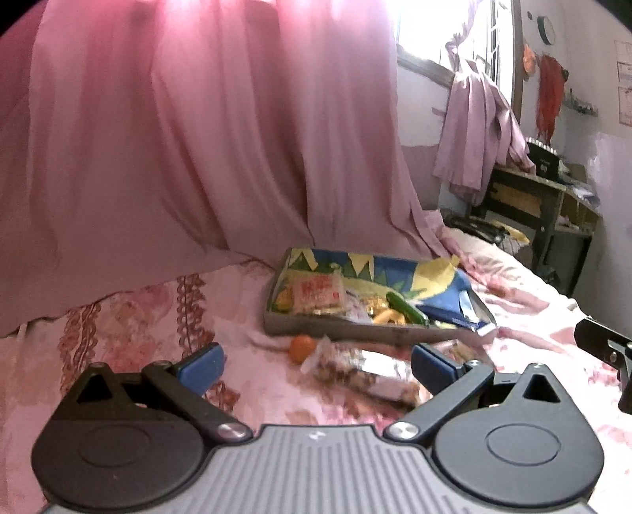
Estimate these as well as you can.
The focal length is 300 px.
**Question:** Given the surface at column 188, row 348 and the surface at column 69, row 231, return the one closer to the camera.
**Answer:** the surface at column 188, row 348

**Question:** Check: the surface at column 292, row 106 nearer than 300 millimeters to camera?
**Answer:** no

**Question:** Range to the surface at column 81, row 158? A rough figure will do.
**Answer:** 366 millimeters

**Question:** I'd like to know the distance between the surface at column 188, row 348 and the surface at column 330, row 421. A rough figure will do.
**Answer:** 191 millimeters

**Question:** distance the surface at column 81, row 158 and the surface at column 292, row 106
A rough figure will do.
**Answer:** 428 millimeters

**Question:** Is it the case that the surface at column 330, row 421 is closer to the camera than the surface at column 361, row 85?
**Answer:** yes

